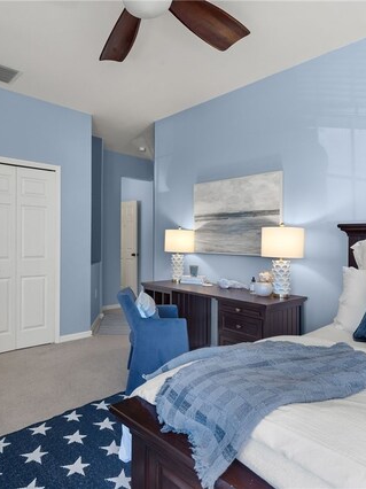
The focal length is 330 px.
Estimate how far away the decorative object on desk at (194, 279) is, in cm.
355.8
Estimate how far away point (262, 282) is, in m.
2.771
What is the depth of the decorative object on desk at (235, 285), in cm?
321.9
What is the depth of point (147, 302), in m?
2.445
